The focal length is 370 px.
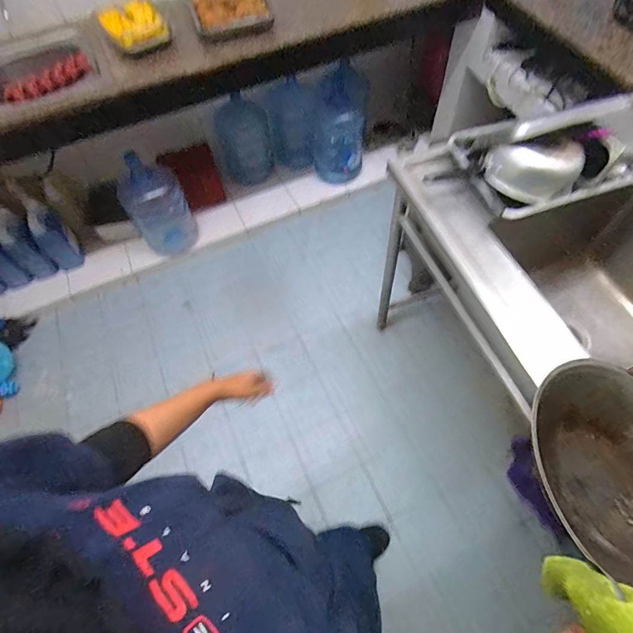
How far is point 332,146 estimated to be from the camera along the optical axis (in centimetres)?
199.7

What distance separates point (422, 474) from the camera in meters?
1.35

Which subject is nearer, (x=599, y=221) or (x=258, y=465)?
(x=599, y=221)

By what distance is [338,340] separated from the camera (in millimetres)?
1708

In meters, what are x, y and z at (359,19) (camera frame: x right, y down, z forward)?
(0.163, -1.115, 1.398)

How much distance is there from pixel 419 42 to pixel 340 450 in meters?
1.78

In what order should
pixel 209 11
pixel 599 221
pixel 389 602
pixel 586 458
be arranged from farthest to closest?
pixel 209 11 → pixel 389 602 → pixel 599 221 → pixel 586 458

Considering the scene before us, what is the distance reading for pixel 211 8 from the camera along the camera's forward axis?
136.8 centimetres

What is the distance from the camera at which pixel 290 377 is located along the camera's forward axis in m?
1.65

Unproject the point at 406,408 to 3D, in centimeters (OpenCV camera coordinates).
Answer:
(36.3, 37.0, 150.1)

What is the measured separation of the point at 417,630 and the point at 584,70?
1.92m

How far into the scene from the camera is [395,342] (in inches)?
63.71

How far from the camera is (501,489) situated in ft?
3.95

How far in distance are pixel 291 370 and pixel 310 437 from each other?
317mm

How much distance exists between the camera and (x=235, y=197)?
2.14m

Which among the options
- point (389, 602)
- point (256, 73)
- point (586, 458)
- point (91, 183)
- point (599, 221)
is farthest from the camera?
point (91, 183)

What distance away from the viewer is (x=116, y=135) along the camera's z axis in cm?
140.7

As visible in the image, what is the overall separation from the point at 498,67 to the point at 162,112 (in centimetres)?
131.7

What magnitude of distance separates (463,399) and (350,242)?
2.997 ft

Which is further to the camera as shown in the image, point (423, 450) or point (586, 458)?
point (423, 450)

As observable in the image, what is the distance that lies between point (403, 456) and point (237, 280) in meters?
1.11

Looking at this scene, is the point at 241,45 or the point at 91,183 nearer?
the point at 241,45

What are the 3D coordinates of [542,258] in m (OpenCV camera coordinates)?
(0.653, -0.169, 1.076)
